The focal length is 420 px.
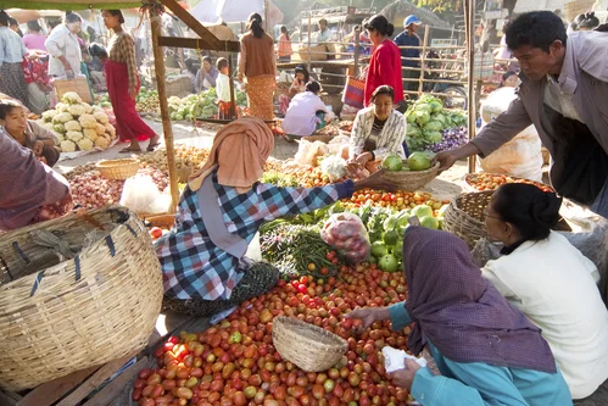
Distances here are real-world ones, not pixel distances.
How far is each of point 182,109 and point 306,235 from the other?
8.32 metres

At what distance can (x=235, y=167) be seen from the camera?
236 centimetres

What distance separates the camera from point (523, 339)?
5.48 feet

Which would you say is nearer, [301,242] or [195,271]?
[195,271]

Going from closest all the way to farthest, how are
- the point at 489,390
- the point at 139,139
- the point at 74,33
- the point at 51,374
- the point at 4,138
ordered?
the point at 489,390 < the point at 51,374 < the point at 4,138 < the point at 139,139 < the point at 74,33

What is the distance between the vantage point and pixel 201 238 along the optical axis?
2.62 metres

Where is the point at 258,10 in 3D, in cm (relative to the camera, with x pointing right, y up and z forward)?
(-168, 721, 1552)

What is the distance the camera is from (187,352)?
94.3 inches

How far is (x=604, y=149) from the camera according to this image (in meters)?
2.48

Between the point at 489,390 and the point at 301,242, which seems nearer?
the point at 489,390

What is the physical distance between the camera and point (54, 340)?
1746mm

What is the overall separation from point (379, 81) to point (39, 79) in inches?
328

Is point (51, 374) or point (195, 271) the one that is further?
point (195, 271)

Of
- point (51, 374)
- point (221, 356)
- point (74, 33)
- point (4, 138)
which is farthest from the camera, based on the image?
point (74, 33)

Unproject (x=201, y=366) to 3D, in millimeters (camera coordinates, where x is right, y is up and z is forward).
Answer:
(-558, -892, 2329)

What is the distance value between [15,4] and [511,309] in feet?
18.0

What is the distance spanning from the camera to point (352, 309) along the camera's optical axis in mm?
2715

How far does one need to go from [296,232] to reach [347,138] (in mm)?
3466

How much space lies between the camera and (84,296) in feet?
5.77

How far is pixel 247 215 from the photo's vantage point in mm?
2488

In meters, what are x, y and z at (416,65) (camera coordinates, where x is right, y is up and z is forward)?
(2.95, 3.62, 10.81)

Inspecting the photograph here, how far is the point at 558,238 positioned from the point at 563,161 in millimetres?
1025

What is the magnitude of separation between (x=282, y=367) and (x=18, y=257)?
1576 mm
